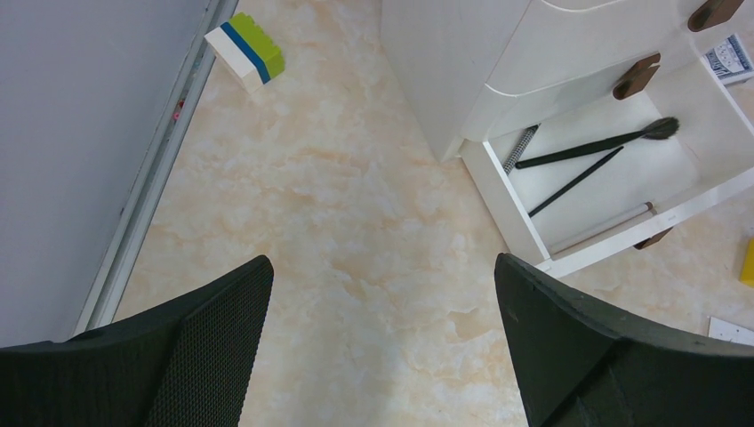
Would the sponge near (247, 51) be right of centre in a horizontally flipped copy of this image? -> Yes.
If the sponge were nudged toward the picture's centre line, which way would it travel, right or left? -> Right.
